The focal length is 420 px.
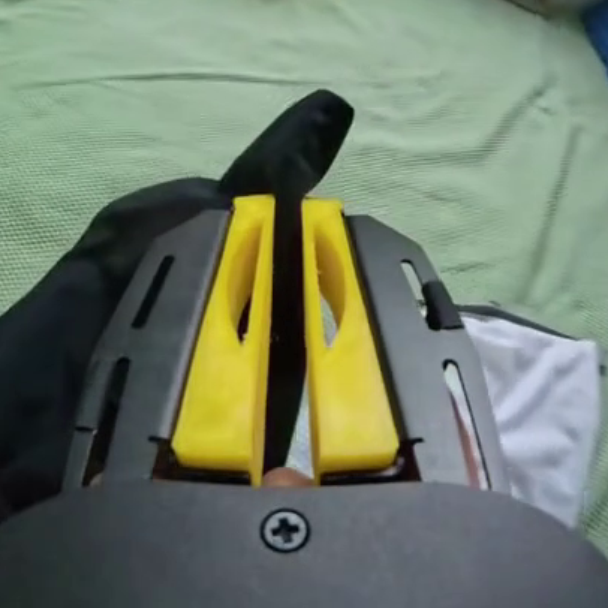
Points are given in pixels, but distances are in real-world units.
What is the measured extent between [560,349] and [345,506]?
0.39m

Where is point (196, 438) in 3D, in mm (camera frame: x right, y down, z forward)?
(-17, 23, 67)

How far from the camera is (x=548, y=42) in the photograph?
0.81 m

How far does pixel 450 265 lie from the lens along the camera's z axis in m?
0.49

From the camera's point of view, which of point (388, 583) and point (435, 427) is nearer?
point (388, 583)

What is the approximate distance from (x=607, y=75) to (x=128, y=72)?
1130 mm

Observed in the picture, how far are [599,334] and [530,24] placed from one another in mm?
867

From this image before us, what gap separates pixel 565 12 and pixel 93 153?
1.38 metres

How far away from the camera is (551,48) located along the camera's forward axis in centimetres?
79.4

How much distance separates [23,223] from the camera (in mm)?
413

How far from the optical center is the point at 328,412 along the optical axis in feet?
0.23

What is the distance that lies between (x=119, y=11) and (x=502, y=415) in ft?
2.75

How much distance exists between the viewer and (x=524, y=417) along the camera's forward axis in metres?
0.33

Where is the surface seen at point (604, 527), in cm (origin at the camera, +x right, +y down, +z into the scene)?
(34.6, 28.4, 38.9)

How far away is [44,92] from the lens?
483mm

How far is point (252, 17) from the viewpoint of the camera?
0.64m

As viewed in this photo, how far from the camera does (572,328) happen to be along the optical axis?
488 millimetres

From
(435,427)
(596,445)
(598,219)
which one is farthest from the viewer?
(598,219)

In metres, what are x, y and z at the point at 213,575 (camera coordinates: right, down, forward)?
(-0.011, 0.036, 0.048)

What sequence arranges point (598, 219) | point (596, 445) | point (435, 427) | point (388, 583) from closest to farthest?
point (388, 583) < point (435, 427) < point (596, 445) < point (598, 219)

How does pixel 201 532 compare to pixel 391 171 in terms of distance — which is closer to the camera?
pixel 201 532

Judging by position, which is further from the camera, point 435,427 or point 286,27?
point 286,27

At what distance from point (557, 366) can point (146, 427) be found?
0.39m
